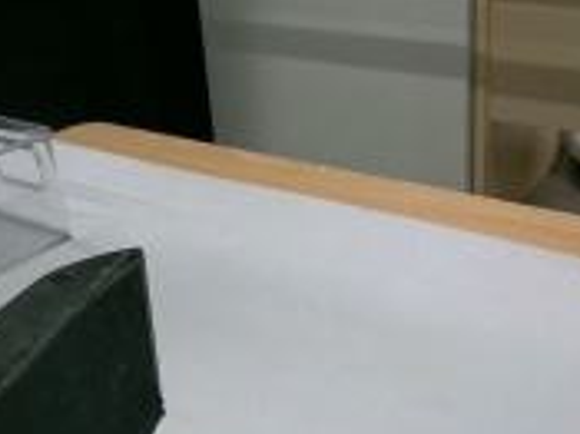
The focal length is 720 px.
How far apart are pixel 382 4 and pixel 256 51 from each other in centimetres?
38.9

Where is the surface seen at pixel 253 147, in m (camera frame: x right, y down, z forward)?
(-0.087, -0.186, 1.985)

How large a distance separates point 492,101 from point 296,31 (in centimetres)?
50.0

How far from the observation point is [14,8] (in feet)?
4.66

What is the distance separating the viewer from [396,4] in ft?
5.10

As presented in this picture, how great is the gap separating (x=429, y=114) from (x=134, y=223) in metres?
1.19

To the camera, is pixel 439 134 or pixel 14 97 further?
pixel 439 134

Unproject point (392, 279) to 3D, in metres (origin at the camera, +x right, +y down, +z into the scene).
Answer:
(0.060, 0.036, 0.413)

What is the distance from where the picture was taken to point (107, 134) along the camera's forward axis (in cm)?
75.6

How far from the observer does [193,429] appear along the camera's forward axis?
32.0 cm

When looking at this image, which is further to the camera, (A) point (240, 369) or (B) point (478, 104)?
(B) point (478, 104)

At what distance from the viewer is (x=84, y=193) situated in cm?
57.4

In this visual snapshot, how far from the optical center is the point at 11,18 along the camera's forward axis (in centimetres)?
142.2

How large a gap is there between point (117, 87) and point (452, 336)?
1404 mm

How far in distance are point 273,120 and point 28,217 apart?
144.7cm

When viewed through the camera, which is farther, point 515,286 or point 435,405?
point 515,286

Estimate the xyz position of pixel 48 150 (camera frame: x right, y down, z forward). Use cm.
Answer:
(-14.5, -4.1, 47.7)

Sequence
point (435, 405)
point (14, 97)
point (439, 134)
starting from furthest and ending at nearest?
1. point (439, 134)
2. point (14, 97)
3. point (435, 405)

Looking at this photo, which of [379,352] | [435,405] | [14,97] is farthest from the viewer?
[14,97]

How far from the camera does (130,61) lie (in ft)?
5.43

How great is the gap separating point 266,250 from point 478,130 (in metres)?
1.21

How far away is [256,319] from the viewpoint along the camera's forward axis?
392 millimetres

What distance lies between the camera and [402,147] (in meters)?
1.69
